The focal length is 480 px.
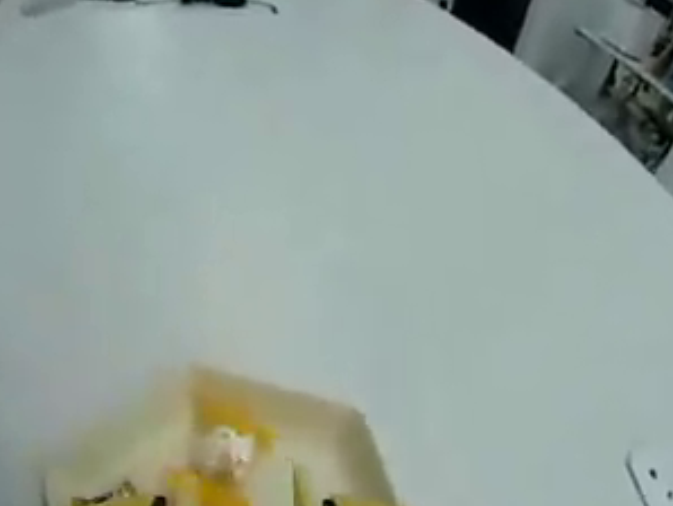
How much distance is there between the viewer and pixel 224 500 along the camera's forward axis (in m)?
0.243

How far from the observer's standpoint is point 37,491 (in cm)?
22.7

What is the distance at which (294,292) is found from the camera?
1.290ft

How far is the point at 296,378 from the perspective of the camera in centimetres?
33.8

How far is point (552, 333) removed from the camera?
17.28 inches

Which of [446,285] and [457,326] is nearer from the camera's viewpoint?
[457,326]

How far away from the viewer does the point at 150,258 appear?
380 mm

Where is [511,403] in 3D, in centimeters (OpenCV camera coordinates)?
(15.1, 12.1, 36.9)

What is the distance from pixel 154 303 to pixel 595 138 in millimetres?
879

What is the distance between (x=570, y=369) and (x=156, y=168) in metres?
0.460

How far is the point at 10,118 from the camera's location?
1.579ft

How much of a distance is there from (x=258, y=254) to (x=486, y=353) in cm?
21.9

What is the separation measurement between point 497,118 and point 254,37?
17.36 inches

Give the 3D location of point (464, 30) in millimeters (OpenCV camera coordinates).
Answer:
(360, -591, 1151)

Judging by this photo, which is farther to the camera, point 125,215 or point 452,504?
point 125,215

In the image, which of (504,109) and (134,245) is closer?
(134,245)

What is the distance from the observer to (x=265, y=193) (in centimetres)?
47.4

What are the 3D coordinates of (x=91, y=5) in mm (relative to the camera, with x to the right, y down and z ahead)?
(-483, -536, 809)

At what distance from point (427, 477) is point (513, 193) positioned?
410 millimetres

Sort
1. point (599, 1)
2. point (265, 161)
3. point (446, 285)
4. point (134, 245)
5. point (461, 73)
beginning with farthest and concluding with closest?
point (599, 1)
point (461, 73)
point (265, 161)
point (446, 285)
point (134, 245)

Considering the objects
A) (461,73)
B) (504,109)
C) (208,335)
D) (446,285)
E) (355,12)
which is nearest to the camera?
(208,335)

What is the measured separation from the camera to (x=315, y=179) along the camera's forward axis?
0.508 metres

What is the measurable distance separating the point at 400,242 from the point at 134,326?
0.264m
